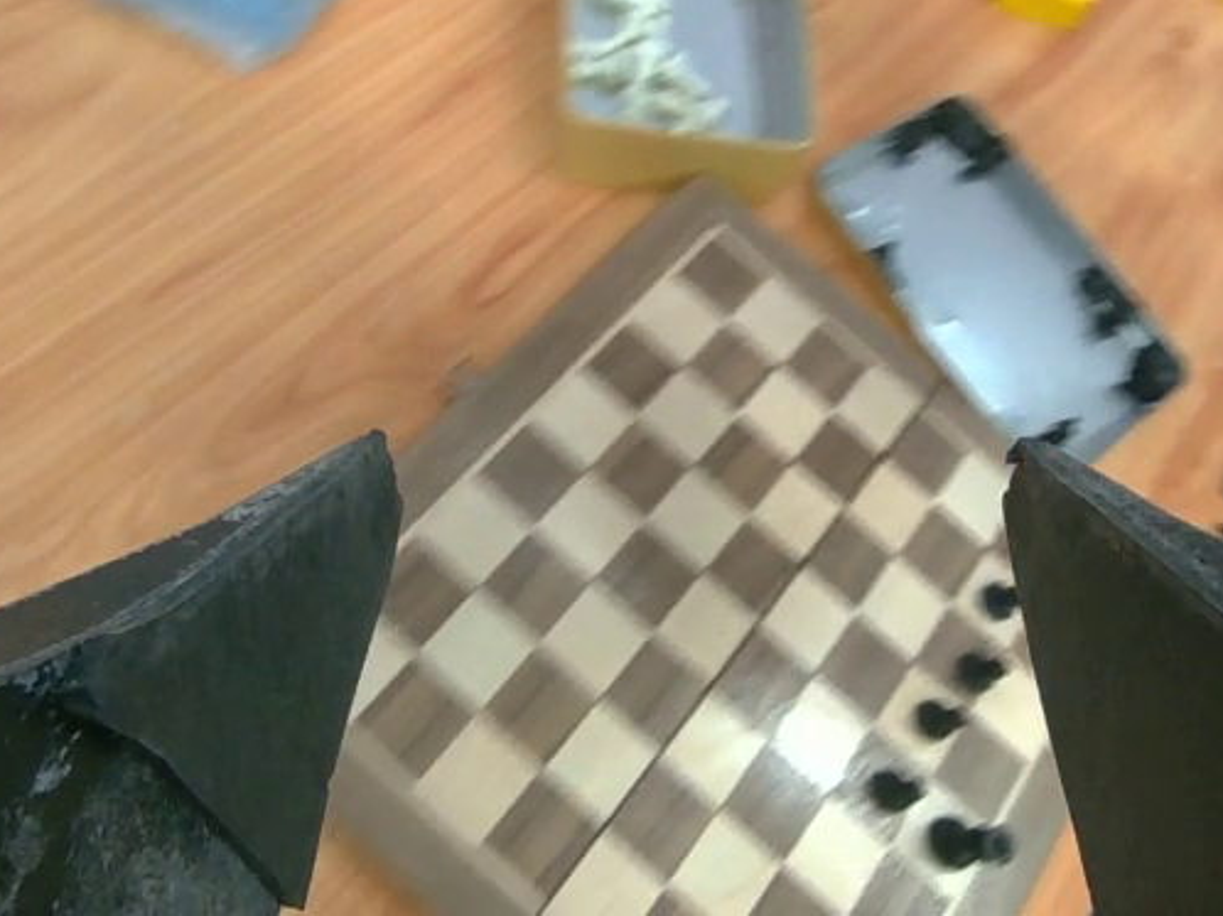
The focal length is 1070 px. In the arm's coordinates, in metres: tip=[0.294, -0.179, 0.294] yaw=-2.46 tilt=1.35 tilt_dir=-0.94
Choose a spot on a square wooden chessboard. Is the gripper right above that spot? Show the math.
Square wooden chessboard: pixel (703, 558)
Where the gripper would land: (529, 697)
Offset right in the picture ≈ 0.063 m
Offset up in the picture ≈ 0.053 m
Picture right, in the arm's axes = (cos(yaw), sin(yaw)) = (cos(-2.46), sin(-2.46)) = (-0.777, -0.630)
Picture up, in the arm's axes = (-sin(yaw), cos(yaw)) = (0.630, -0.777)
Move = offset right * picture right + offset up * picture up = 0.063 * (-0.777, -0.630) + 0.053 * (0.630, -0.777) = (-0.016, -0.081) m
Target = tip + move = (0.294, -0.179) + (-0.016, -0.081) = (0.278, -0.260) m
Length of the move = sqrt((-0.016)^2 + (-0.081)^2) = 0.083 m
Lined up (within 0.02 m)? 0.083 >= 0.02, so no
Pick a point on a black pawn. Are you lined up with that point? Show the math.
Black pawn: pixel (941, 718)
Where the gripper would land: (529, 697)
Offset right in the picture ≈ 0.158 m
Offset up in the picture ≈ -0.002 m
Picture right, in the arm's axes = (cos(yaw), sin(yaw)) = (cos(-2.46), sin(-2.46)) = (-0.777, -0.630)
Picture up, in the arm's axes = (-sin(yaw), cos(yaw)) = (0.630, -0.777)
Move = offset right * picture right + offset up * picture up = 0.158 * (-0.777, -0.630) + (-0.002) * (0.630, -0.777) = (-0.124, -0.098) m
Target = tip + move = (0.294, -0.179) + (-0.124, -0.098) = (0.170, -0.277) m
Length of the move = sqrt((-0.124)^2 + (-0.098)^2) = 0.158 m
Lined up (within 0.02 m)? 0.158 >= 0.02, so no
